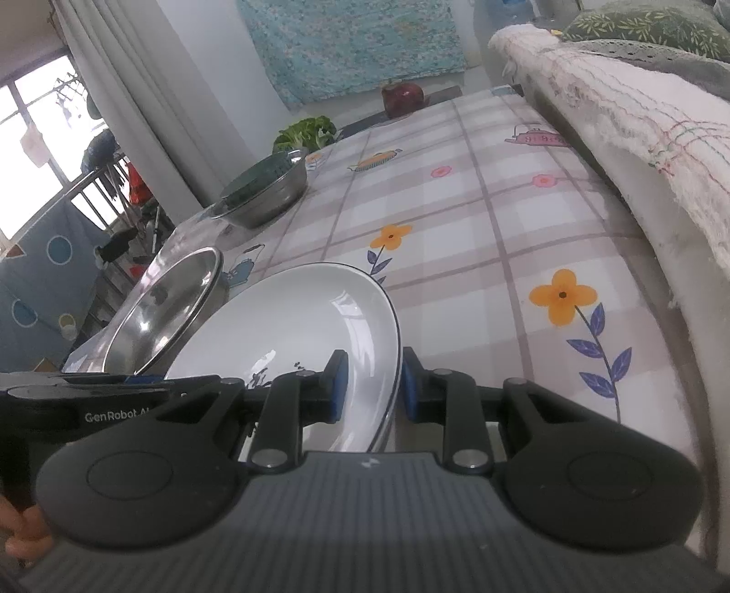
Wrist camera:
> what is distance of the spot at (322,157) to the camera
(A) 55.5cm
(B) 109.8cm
(A) 55.5cm
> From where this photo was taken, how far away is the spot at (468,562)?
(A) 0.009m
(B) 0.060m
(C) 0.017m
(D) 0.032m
(D) 0.032m
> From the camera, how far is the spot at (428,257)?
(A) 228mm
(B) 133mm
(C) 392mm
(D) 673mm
(A) 228mm
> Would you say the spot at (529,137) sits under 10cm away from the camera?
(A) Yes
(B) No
(B) No
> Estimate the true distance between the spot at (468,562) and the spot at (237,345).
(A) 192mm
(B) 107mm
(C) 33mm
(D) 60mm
(A) 192mm
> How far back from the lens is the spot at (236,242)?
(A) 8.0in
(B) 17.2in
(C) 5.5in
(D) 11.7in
(B) 17.2in
